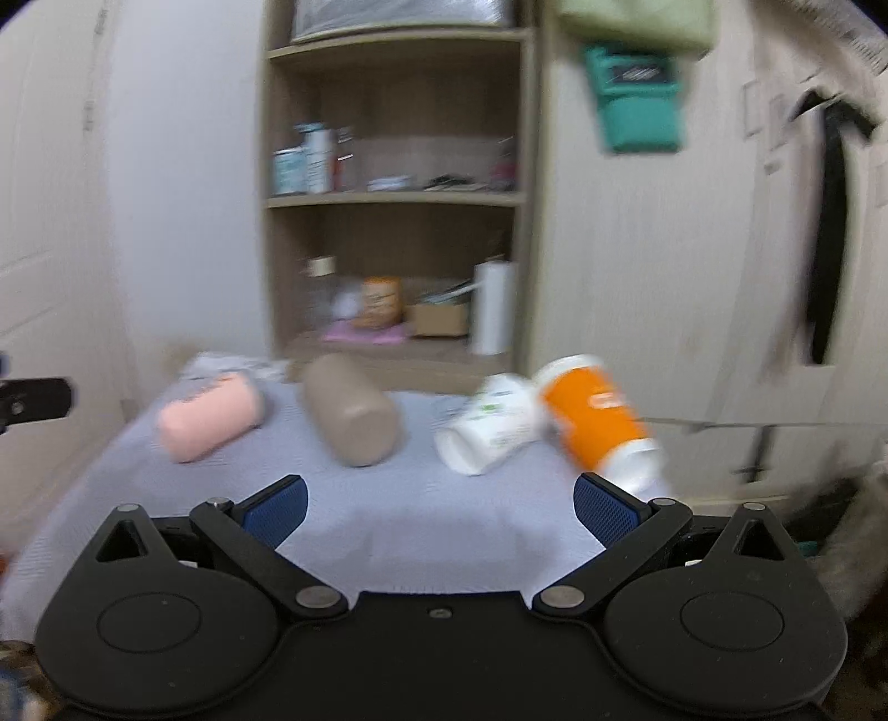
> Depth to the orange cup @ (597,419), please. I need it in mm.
That's 349 mm.
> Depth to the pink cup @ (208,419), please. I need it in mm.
That's 351 mm.
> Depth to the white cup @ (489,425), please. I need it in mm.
That's 350 mm.
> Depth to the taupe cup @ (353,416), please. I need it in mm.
That's 336 mm.
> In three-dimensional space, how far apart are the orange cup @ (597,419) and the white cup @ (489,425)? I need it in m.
~0.098 m
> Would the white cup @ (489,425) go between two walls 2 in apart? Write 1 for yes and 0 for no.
0
